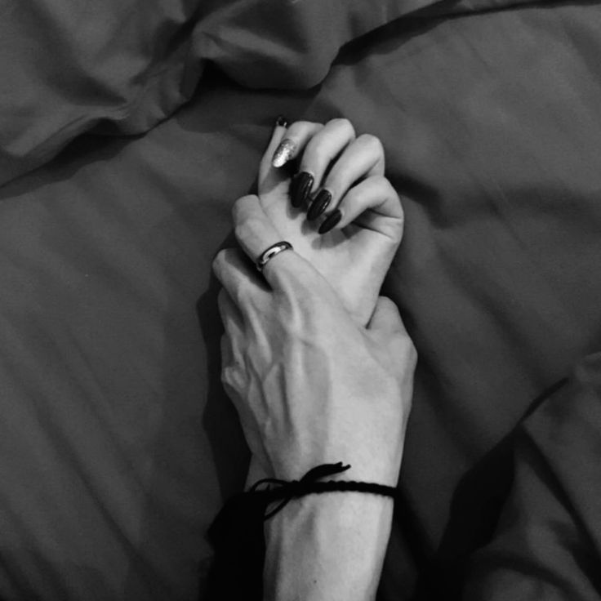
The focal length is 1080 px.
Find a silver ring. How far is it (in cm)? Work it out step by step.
Pixel: (272, 253)
Edge pixels: (256, 264), (288, 242)
Span in the image = √((288 - 256)² + (264 - 242)²) = 39 px
Real span ≈ 2.0 cm
Distance from the camera = focal length · real span / span in the image = 1080 · 2.0 / 39 = 55.4 cm
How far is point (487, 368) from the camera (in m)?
0.548
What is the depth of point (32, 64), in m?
0.567
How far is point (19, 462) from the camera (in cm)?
54.8
